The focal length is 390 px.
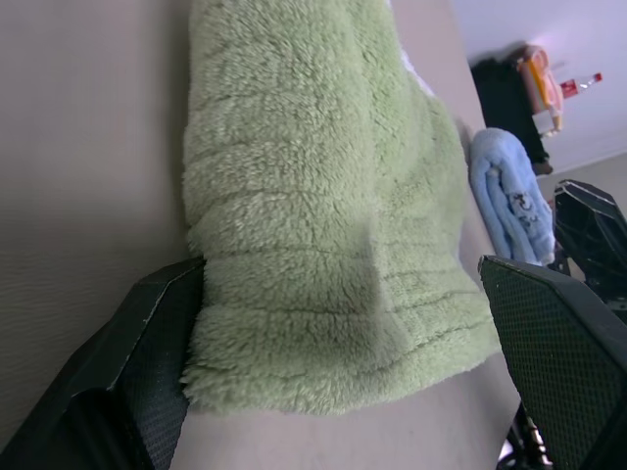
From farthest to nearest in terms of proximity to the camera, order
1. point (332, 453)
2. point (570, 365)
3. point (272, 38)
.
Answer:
point (332, 453) → point (272, 38) → point (570, 365)

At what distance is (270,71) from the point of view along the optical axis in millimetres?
88

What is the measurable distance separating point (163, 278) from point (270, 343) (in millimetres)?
24

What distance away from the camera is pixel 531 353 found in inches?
3.01

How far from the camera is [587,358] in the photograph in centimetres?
6.1

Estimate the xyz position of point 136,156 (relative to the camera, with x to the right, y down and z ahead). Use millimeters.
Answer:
(-42, -19, 91)

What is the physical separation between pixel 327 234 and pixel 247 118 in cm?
3.1

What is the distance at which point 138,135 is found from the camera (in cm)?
9.3

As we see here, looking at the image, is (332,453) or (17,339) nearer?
(17,339)

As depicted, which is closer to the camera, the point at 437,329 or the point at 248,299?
the point at 248,299

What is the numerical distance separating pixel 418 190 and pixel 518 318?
0.09m

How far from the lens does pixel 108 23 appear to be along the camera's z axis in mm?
95

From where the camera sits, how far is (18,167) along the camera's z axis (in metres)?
0.07

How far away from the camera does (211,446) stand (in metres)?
0.09

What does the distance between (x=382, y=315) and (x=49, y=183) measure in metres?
0.08

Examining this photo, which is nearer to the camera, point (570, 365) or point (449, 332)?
point (570, 365)

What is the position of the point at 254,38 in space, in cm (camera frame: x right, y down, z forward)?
(-1.4, -4.6, 8.9)

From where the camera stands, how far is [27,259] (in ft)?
0.23

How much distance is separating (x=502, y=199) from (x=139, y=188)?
1.282 ft

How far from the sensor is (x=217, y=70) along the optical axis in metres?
0.09

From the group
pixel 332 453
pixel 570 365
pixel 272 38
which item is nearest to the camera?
pixel 570 365

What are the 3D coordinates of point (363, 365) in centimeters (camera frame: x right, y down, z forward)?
(1.1, 2.8, 8.3)

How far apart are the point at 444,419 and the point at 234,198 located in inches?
7.31
